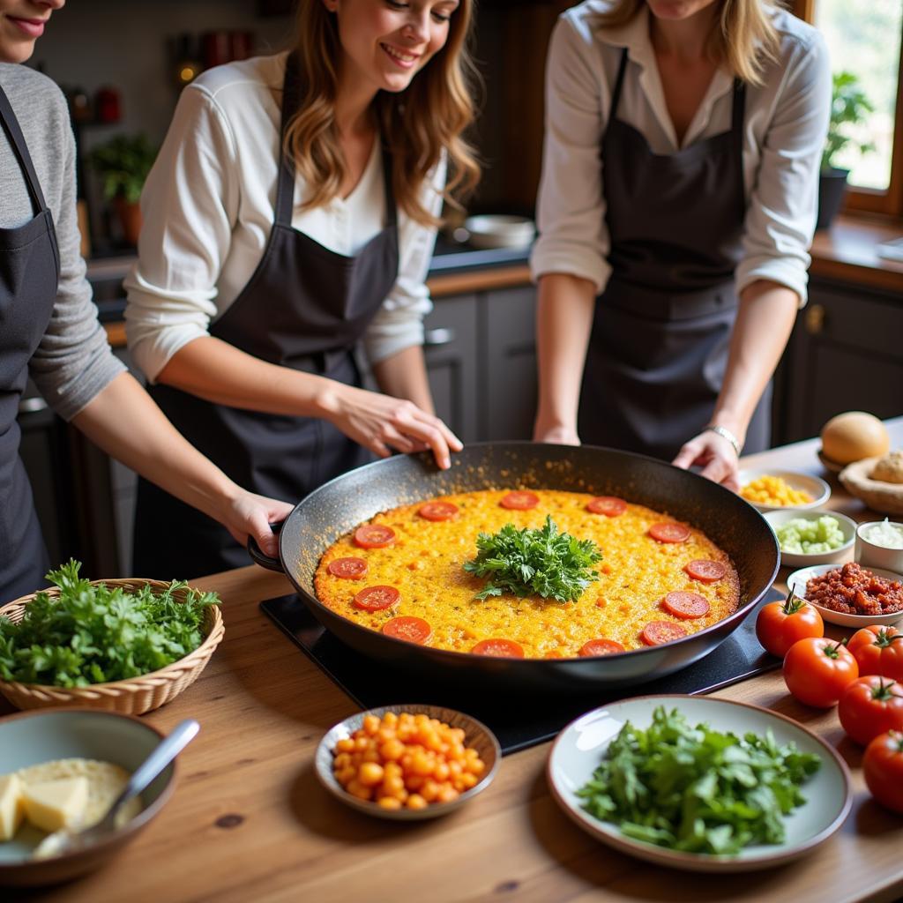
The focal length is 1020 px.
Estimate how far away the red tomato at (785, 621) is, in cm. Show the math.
Endpoints: (759, 643), (817, 610)
Actual size ≈ 9.1 cm
Size in pixels = √((817 − 759)² + (643 − 610)²) = 67 px
Depth = focal length × actual size ÷ size in pixels = 1020 × 9.1 ÷ 67 = 138.5 cm
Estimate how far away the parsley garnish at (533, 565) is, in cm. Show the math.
Endpoints: (464, 566), (598, 571)
Actual size ≈ 20.4 cm
Size in pixels = √((598 − 464)² + (571 − 566)²) = 134 px
Depth = focal length × actual size ÷ size in pixels = 1020 × 20.4 ÷ 134 = 155.3 cm
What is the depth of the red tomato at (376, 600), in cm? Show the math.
Endpoints: (352, 603), (399, 594)
Actual size ≈ 7.3 cm
Size in pixels = √((399 − 352)² + (603 − 594)²) = 48 px
Depth = focal length × actual size ÷ size in pixels = 1020 × 7.3 ÷ 48 = 155.1 cm
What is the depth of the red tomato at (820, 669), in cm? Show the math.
Endpoints: (782, 673), (859, 673)
Actual size ≈ 9.6 cm
Size in pixels = 859 − 782 = 77 px
Depth = focal length × actual size ÷ size in pixels = 1020 × 9.6 ÷ 77 = 127.2 cm
